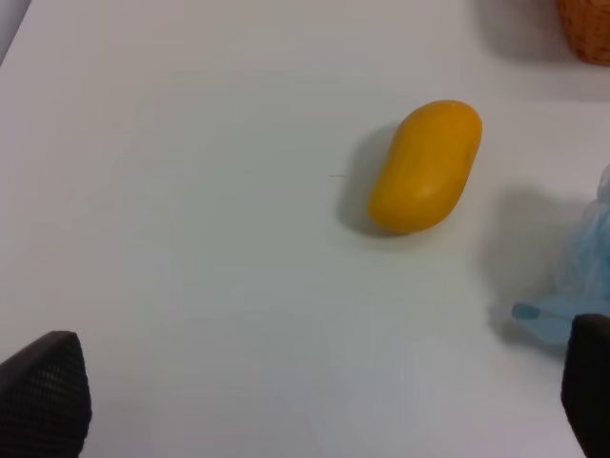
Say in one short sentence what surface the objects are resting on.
The objects are resting on a smooth white tabletop.

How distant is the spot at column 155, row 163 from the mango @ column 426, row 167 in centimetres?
19.7

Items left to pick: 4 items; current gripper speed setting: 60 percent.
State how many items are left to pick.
There are 4 items left to pick.

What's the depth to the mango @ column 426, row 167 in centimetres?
31.2

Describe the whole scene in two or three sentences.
A yellow-orange, mango-like object lies on a white tabletop, with a light blue translucent item at the right edge and part of a brown object in the top right corner. Two dark gripper fingers show at the lower left and lower right. Much of the table is empty.

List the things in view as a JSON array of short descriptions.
["yellow-orange mango-like object", "light blue translucent item", "brown object partly in view", "white tabletop", "two dark gripper fingers"]

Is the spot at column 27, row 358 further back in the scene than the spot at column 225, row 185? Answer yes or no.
No

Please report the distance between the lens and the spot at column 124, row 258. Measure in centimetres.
36.5

